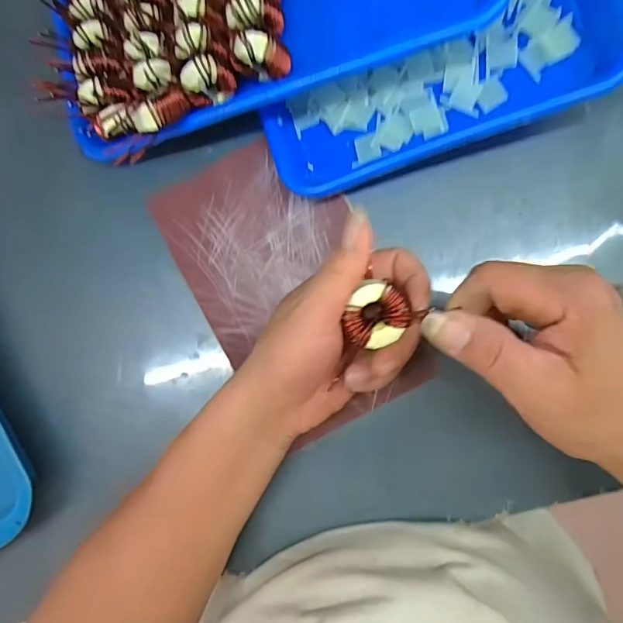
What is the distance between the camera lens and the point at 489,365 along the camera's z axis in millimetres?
215

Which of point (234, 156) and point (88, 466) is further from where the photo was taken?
point (88, 466)

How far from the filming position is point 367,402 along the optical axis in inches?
13.92

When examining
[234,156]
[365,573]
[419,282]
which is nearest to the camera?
[419,282]

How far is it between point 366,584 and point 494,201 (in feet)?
0.94

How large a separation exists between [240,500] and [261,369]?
0.326 feet

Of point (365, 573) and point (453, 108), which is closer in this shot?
point (365, 573)

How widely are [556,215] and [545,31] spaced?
0.418 feet

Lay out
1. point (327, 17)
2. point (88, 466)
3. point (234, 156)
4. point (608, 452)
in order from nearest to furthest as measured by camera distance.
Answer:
point (608, 452)
point (327, 17)
point (234, 156)
point (88, 466)

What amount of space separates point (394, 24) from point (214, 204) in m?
0.18

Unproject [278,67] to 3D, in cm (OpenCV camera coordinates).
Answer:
(-2.3, -17.1, 32.4)

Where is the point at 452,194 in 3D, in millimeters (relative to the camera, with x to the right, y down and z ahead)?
(109, -90, 359)

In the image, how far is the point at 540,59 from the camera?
32.5 cm

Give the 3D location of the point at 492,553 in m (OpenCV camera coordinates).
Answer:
(0.126, 0.168, 0.323)

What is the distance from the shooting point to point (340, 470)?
36.3 centimetres

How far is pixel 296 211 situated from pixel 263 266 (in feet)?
0.17

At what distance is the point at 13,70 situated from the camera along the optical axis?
47.8 cm

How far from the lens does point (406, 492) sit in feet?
1.16

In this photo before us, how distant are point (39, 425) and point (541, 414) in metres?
0.46

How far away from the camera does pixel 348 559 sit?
31.6cm

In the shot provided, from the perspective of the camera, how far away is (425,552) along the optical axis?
1.032 feet

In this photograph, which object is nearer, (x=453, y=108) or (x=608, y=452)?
(x=608, y=452)

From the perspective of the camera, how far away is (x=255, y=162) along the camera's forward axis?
14.79 inches
